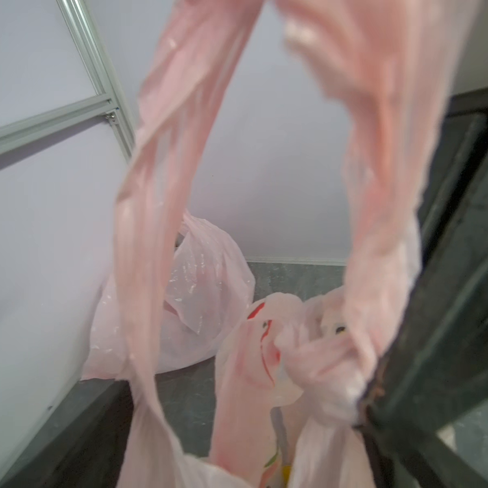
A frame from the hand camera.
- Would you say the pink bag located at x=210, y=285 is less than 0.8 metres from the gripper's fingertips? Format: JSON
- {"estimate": true}
